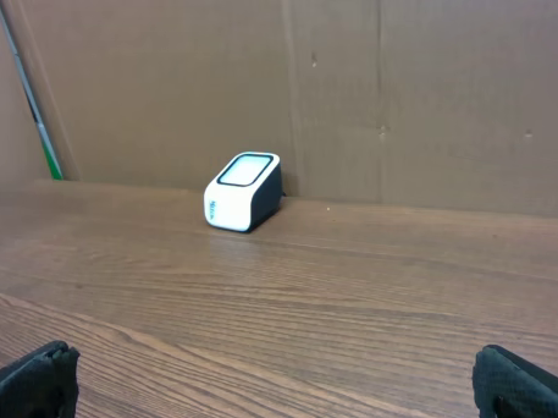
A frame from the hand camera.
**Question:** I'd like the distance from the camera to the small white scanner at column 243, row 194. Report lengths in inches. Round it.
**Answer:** 23 in

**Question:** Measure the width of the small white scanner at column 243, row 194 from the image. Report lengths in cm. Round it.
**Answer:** 12 cm

